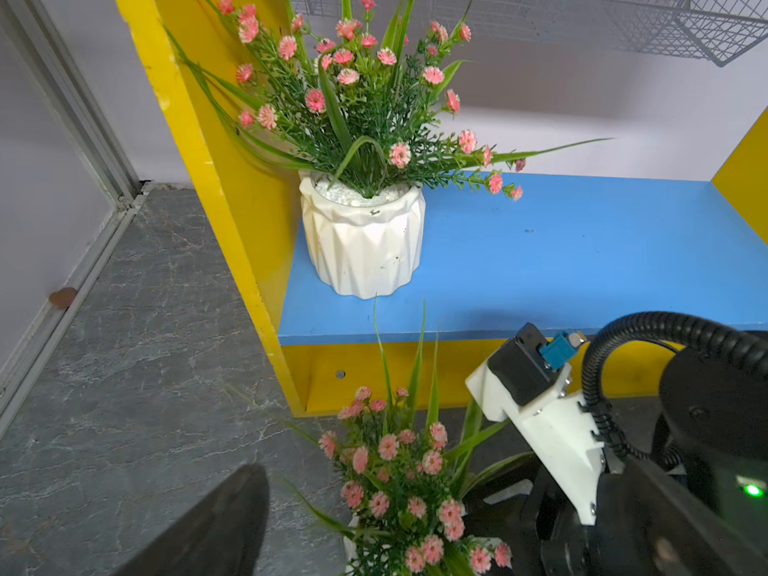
The approach depth from the fingertips to the pink plant at (398, 153) is about 4.5in.
In the wrist view, the vertical jog that puts the tool tip in line with the pink plant at (398, 153) is 2.4in up.
With the gripper as reference, the pink plant at (398, 153) sits to the left.
The fingertips would draw level with the white pot at (362, 240) after a forward move of 6.6in.
The side of the gripper that the white pot at (362, 240) is on is the left.
